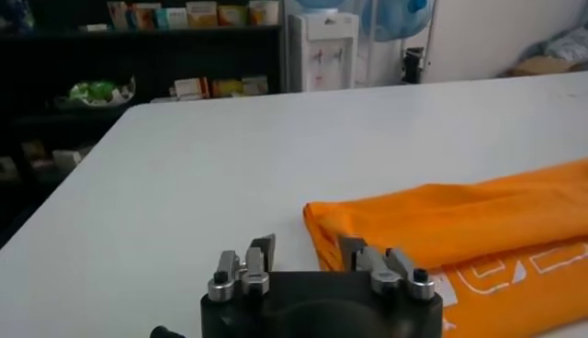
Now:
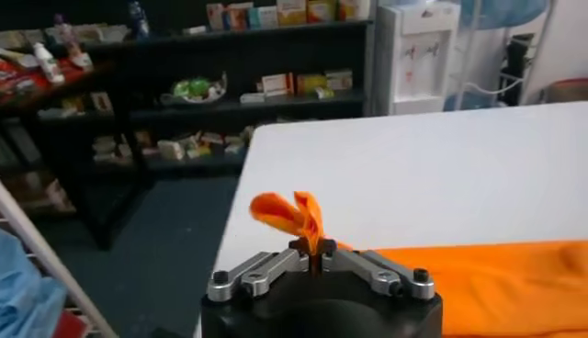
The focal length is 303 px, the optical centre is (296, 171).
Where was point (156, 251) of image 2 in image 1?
hidden
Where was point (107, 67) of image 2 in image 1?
out of view
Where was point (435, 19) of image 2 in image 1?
[338, 27]
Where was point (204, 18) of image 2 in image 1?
[105, 16]
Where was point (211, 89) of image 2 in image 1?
[115, 91]
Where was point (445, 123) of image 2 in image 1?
[323, 99]
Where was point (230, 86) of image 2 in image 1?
[139, 90]
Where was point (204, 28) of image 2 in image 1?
[105, 27]
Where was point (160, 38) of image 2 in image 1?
[49, 32]
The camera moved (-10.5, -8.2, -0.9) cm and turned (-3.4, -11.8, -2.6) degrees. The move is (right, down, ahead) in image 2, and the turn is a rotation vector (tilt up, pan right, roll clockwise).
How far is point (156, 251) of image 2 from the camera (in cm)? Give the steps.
Match in image 1: hidden, so can't triangulate
Depth by eye ≈ 154.7 cm
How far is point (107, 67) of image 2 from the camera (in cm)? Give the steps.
Match in image 1: out of view, so can't triangulate
Depth by eye ≈ 142.8 cm
